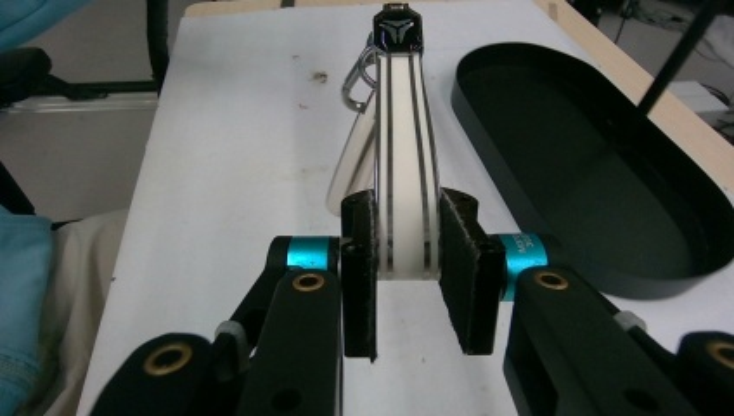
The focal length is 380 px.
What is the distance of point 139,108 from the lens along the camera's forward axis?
52.53 inches

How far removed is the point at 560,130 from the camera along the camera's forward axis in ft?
1.223

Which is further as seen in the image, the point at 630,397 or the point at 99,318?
the point at 99,318

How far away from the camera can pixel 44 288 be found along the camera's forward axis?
0.356 m

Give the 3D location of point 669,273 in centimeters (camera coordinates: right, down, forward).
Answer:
(22.2, 4.8, 27.4)

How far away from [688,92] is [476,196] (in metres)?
1.817

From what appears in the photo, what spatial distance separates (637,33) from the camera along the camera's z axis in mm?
1940

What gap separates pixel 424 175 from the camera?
0.288ft

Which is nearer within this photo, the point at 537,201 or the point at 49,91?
the point at 537,201

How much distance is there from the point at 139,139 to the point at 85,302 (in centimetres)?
101.4

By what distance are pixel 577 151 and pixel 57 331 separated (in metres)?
0.541

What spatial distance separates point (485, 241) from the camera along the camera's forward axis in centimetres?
7.0

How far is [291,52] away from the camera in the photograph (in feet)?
1.487

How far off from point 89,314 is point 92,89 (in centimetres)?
130.4

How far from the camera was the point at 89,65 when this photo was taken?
1.478m

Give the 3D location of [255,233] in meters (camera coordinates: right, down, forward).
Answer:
(-0.085, 0.020, 0.288)

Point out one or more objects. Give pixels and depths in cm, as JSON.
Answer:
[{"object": "white-and-silver key fob", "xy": [402, 163], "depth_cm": 8.9}]

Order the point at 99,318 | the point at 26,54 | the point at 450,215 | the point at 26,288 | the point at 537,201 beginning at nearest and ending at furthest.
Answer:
the point at 450,215, the point at 537,201, the point at 26,288, the point at 99,318, the point at 26,54
